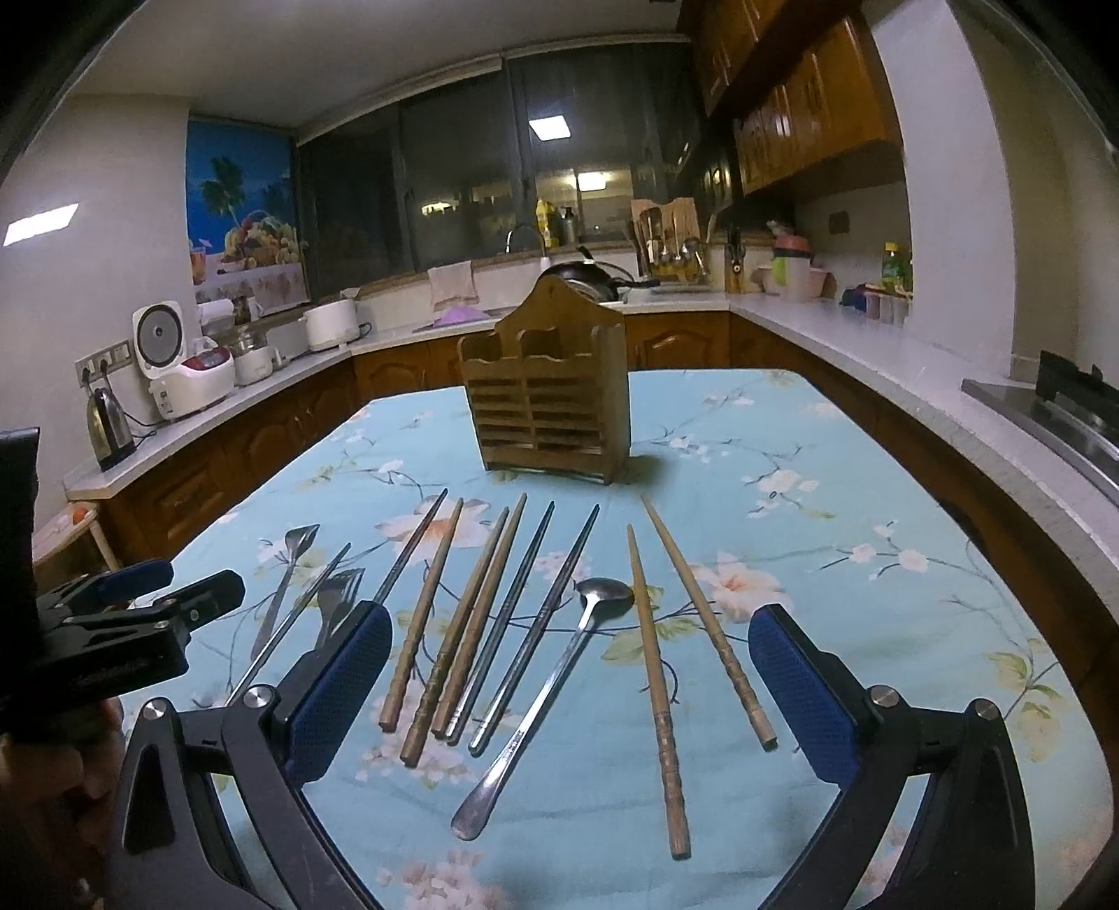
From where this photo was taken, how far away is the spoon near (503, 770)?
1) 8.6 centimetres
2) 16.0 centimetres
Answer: 2)
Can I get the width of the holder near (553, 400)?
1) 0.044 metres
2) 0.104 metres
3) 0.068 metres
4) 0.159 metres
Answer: 4)
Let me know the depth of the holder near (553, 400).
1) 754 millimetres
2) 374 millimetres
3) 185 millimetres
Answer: 2)
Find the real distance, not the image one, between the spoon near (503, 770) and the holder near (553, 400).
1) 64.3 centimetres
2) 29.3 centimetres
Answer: 2)
